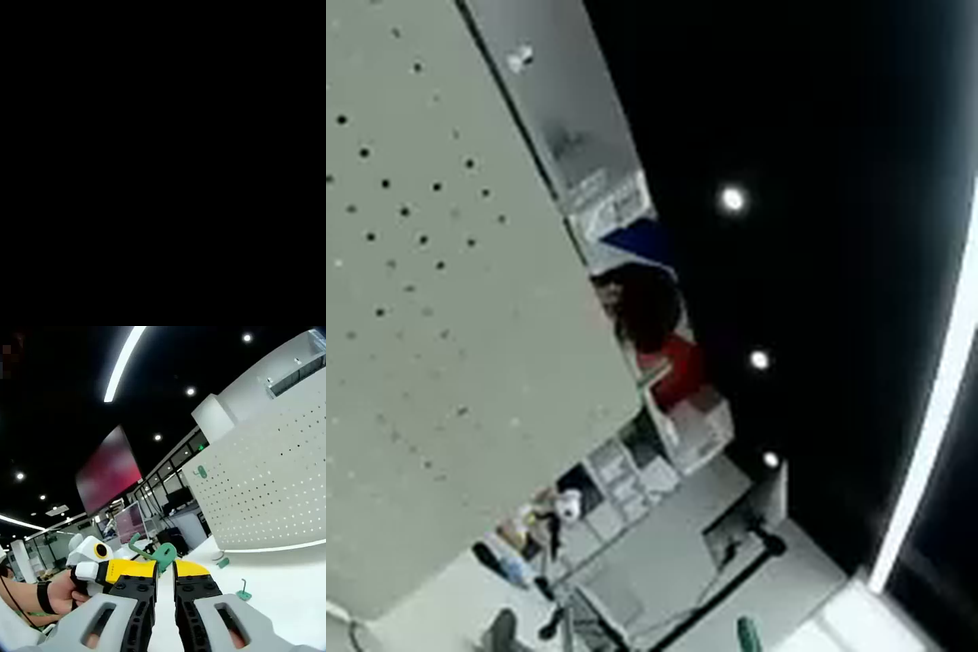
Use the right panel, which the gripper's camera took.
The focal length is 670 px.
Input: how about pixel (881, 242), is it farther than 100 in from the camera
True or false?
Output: true
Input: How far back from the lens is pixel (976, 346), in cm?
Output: Pixel (976, 346) sits about 253.1 cm away.
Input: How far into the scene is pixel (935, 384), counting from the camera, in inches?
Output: About 114.3 in.
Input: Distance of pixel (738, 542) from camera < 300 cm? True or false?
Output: true
